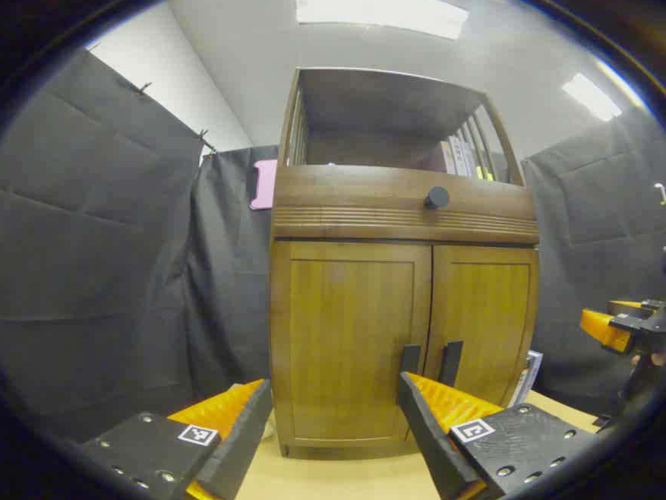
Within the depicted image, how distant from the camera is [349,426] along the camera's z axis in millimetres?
248

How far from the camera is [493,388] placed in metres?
0.259

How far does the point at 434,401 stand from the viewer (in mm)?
91

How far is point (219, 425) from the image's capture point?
0.225ft

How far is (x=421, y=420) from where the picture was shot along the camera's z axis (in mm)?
79

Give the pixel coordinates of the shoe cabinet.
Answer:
(402, 283)

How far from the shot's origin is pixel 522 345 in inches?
10.59

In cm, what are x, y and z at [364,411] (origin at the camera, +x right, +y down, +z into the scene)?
(4.3, 24.0, 25.1)

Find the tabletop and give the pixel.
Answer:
[333, 488]

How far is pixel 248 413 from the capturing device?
0.085 meters

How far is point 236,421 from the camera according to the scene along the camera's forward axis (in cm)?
7.6

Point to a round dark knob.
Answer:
(437,197)

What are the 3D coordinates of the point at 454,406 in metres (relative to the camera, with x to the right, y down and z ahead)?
(0.059, 0.084, 0.081)
